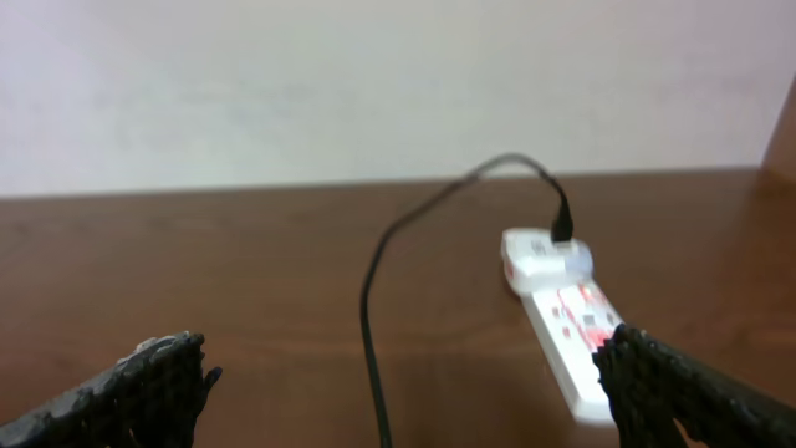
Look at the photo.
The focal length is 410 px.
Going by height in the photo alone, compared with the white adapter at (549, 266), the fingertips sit lower.
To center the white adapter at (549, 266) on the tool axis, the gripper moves 0.127 m right and 0.101 m down.
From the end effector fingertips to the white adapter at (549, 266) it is 0.271 m.
